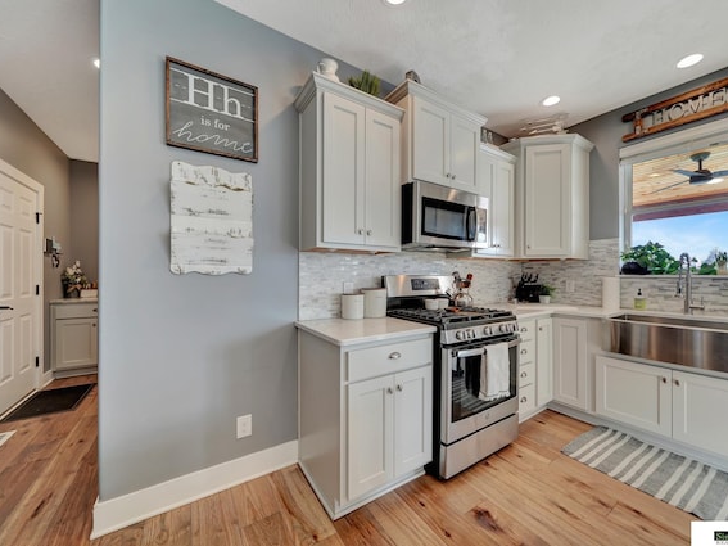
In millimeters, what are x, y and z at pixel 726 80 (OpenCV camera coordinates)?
(2840, -1505, 2254)

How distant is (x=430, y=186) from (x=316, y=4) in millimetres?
1290

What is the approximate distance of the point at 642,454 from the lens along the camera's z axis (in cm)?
206

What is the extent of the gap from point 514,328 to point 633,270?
1.64 metres

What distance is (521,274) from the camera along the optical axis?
3.56 meters

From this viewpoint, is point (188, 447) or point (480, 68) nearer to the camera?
point (188, 447)

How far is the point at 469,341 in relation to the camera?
1.91 metres

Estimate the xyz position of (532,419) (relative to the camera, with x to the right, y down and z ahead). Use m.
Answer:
(1.50, 1.30, 2.61)

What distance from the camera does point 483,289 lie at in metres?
3.24

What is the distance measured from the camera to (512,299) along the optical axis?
11.3ft

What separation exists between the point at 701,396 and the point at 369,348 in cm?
228

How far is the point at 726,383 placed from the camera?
183 centimetres

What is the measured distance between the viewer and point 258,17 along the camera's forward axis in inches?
75.2

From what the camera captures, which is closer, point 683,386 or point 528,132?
point 683,386

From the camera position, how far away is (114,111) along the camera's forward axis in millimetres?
1570

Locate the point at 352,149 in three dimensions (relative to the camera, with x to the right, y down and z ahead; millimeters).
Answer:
(-66, -792, 1949)

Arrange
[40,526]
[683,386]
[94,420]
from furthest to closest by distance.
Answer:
[94,420] → [683,386] → [40,526]

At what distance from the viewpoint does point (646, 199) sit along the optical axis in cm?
280

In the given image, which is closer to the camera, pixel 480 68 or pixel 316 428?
pixel 316 428

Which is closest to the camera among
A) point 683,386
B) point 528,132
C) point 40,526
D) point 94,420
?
point 40,526

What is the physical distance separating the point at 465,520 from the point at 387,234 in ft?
5.53

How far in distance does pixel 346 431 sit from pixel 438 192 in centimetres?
170

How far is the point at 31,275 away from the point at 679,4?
580cm
